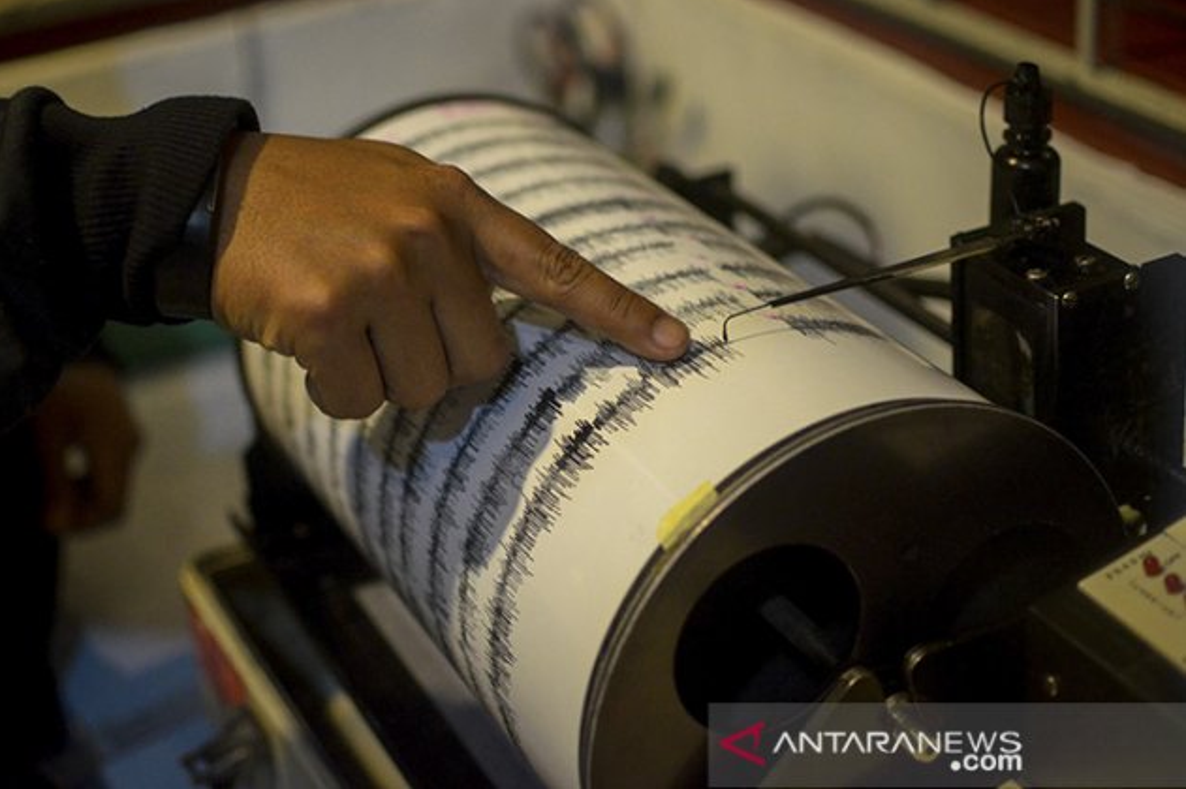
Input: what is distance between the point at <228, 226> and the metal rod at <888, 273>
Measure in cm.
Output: 22.6 centimeters
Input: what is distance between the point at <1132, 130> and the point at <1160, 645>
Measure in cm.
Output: 36.4 centimeters
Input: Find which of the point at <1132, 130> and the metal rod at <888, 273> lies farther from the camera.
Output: the point at <1132, 130>
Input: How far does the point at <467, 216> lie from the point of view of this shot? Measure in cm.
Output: 88.5 centimeters
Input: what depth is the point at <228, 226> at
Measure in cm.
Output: 87.7 centimeters
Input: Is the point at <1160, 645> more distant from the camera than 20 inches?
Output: yes
